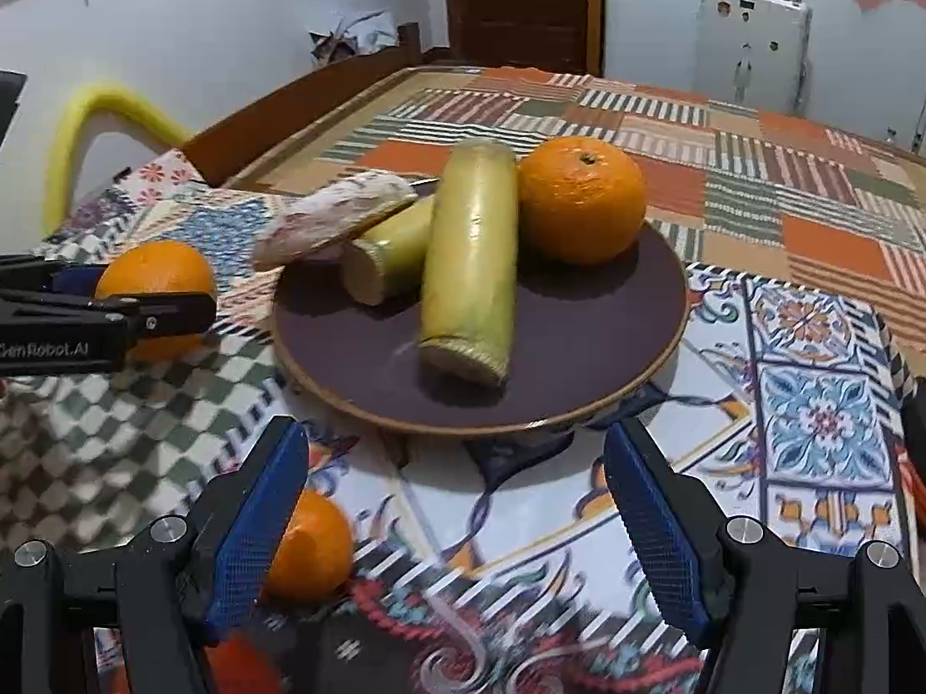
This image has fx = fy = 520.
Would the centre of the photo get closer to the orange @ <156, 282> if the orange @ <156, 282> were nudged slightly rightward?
yes
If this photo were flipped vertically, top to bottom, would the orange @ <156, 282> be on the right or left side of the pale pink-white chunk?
left
